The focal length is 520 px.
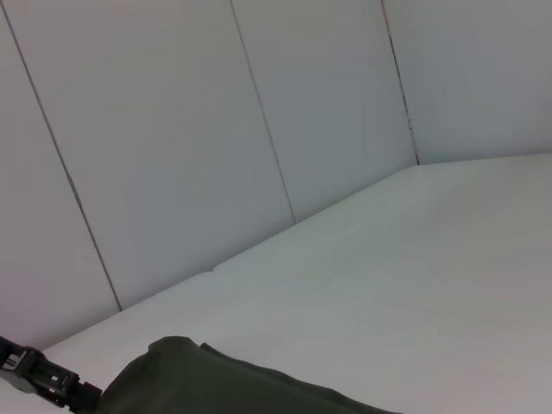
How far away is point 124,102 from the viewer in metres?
0.858

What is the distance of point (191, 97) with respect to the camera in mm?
931

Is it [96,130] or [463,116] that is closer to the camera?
[96,130]

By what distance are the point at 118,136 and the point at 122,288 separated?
0.249 metres

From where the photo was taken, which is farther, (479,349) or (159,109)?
(159,109)

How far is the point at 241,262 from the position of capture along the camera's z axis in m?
0.909

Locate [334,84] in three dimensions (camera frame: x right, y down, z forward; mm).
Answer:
(115, -269, 1132)

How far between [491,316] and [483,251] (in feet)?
0.563

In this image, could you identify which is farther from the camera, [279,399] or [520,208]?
[520,208]

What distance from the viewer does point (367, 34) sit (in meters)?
1.180

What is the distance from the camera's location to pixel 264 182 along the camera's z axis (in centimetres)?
103.1

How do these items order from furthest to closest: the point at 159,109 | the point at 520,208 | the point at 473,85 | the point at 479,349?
the point at 473,85 → the point at 159,109 → the point at 520,208 → the point at 479,349

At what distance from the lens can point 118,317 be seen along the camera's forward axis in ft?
2.672

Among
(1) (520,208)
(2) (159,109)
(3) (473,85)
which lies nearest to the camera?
(1) (520,208)

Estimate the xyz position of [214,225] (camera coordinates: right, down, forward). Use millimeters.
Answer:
(-123, 30, 964)

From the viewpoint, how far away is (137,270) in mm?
879

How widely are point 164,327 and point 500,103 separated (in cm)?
77.2

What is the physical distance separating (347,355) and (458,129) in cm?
78.5

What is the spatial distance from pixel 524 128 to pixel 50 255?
0.880m

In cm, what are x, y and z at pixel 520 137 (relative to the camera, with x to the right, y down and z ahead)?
(47.0, -14.1, 103.5)

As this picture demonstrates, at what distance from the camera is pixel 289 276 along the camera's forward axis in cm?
77.0

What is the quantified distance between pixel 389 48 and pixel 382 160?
0.259m

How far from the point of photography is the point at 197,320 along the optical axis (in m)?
0.710
